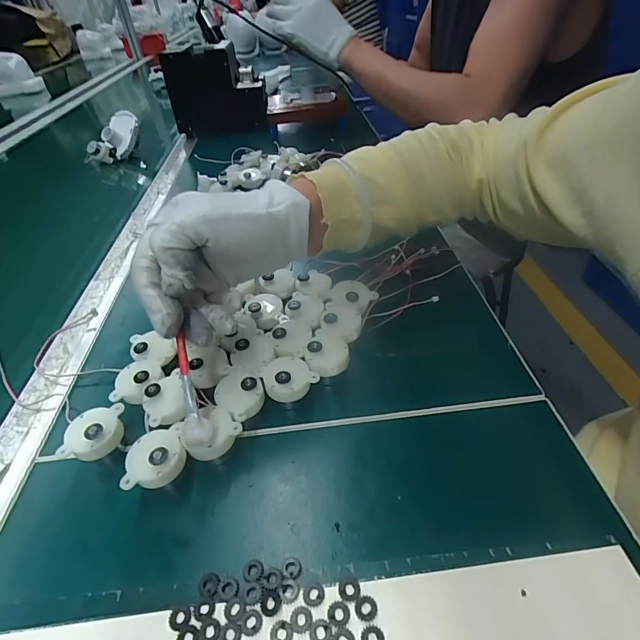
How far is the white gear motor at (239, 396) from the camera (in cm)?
27.5
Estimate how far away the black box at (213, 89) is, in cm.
78.1
